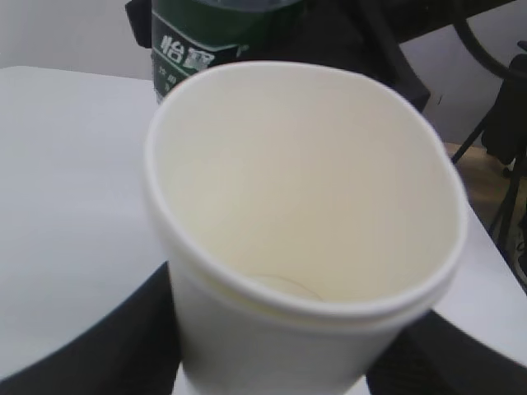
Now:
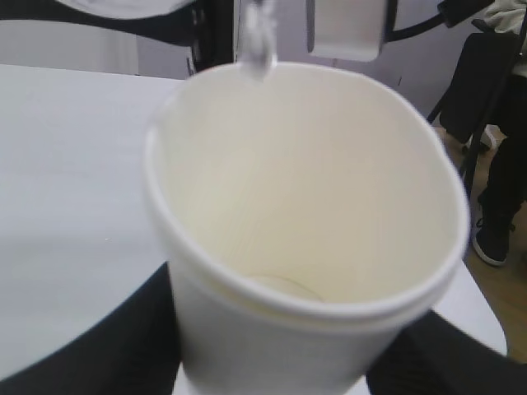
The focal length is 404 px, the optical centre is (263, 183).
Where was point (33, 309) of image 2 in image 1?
[112, 287]
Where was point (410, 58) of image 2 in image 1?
[452, 76]
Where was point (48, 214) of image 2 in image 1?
[121, 205]
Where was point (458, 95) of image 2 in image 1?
[502, 115]
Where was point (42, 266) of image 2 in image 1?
[118, 250]
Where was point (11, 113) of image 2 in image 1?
[84, 114]
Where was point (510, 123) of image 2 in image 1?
out of view
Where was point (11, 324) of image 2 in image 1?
[94, 299]
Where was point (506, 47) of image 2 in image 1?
out of view
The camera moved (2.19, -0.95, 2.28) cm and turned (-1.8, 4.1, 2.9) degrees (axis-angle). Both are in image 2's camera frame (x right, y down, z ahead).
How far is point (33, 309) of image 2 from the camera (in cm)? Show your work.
In image 1: (112, 287)
Lens distortion: small
With the camera's turn undone = (112, 287) rotated by (1.8, -4.1, -2.9) degrees = (85, 285)
Shift in x = 85 - 33 = 52 px
Pixels from centre = 85 - 263 = -178 px
Depth = (focal length * move right - pixels from centre * move ahead) / shift = (404 * 2.19 - (-178) * 2.28) / 52 = (884.76 - (-405.84)) / 52 = 1290.6 / 52 = 24.8 cm
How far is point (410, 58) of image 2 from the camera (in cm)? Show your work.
In image 1: (452, 76)
Lens distortion: small
With the camera's turn undone = (452, 76) rotated by (1.8, -4.1, -2.9) degrees = (414, 57)
Shift in x = 414 - 410 = 4 px, too small to triangulate
Depth by eye ~ 175.9 cm
